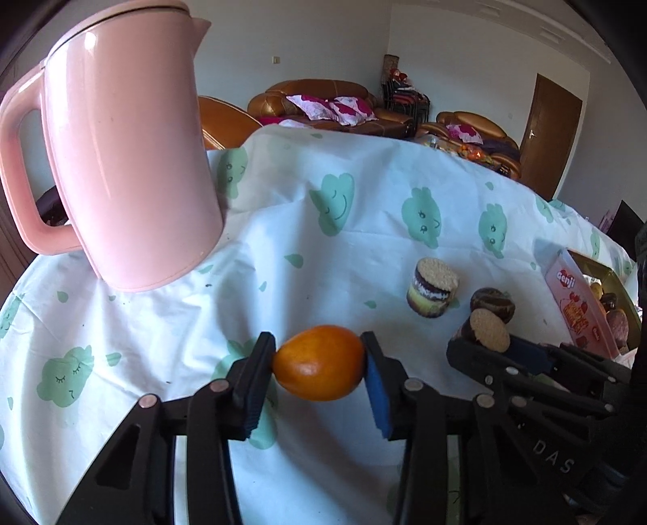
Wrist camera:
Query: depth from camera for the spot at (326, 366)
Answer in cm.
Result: 9.1 centimetres.
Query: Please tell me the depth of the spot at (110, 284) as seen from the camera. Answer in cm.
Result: 15.8 centimetres.
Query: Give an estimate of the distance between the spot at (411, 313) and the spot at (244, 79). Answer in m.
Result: 2.642 metres.
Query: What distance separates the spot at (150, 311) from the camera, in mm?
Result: 149 millimetres.
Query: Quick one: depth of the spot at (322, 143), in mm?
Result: 227 millimetres.
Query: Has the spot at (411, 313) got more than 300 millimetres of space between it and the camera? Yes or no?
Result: No.
